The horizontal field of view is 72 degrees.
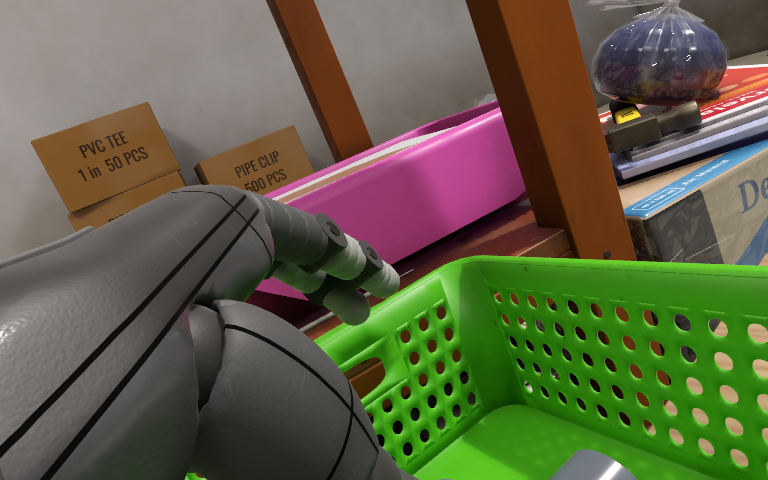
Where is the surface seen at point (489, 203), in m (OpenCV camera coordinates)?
(0.095, -0.033, 0.474)

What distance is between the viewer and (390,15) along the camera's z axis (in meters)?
2.29

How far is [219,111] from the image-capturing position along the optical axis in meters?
2.05

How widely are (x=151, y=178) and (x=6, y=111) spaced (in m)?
0.58

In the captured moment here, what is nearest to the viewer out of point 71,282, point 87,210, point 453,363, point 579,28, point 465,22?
point 71,282

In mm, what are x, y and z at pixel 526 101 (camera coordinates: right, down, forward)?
(104, -101, 385)

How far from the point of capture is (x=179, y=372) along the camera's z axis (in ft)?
0.21

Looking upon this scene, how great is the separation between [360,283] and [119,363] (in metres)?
0.11

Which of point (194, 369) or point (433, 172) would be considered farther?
point (433, 172)

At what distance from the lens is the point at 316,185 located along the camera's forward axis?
570 mm

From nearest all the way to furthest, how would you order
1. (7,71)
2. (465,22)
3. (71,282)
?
(71,282)
(7,71)
(465,22)

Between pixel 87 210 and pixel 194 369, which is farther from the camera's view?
pixel 87 210

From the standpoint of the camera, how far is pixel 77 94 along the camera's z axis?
187.4cm

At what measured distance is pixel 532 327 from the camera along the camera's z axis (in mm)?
301

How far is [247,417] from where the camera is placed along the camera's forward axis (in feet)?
0.24

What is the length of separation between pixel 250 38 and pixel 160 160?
668mm

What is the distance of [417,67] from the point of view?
7.703 feet

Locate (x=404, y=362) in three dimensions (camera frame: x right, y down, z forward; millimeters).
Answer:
(12, 74, 316)

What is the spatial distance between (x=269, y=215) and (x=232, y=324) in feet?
0.17

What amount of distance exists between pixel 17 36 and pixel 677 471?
7.342 ft

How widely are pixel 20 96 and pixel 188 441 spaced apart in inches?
86.53

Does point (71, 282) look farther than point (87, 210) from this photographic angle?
No

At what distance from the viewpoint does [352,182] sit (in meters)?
0.43
